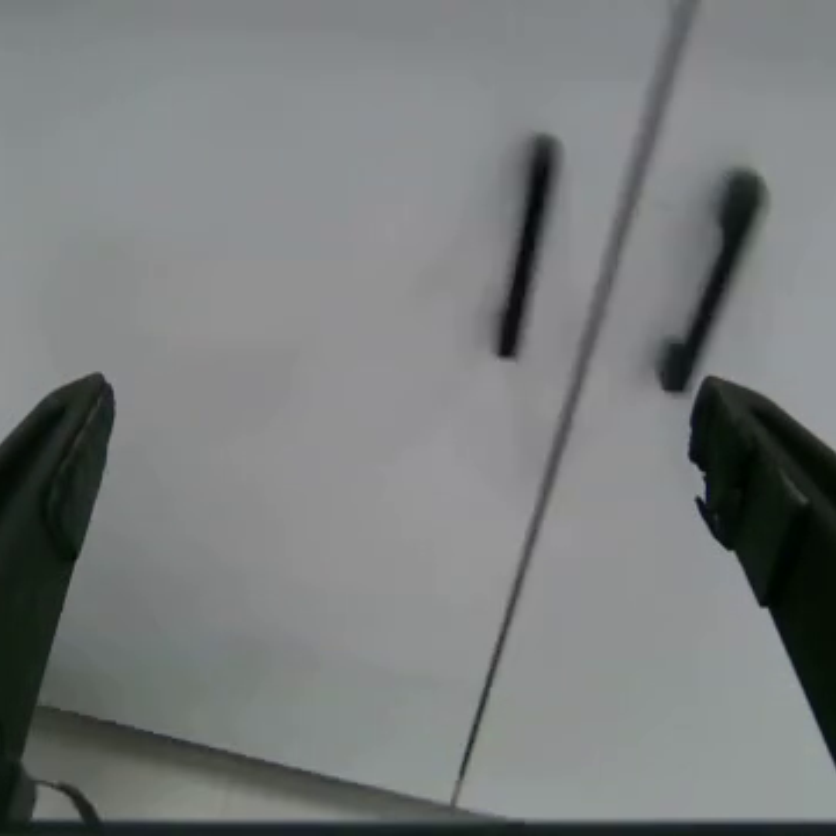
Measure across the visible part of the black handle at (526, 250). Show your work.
Actual span ~ 10.9 cm
Opposite edges: (508, 355), (546, 135)
Span in pixels = sqrt((546 - 508)**2 + (355 - 135)**2) = 223 px
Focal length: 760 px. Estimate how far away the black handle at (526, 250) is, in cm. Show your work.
Depth = focal length * actual span / span in pixels = 760 * 10.9 / 223 = 37.1 cm
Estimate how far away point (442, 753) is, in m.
0.673
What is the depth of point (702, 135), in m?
0.328
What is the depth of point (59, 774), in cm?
73.1
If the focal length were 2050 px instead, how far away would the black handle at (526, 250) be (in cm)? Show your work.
Depth = focal length * actual span / span in pixels = 2050 * 10.9 / 223 = 100.2 cm
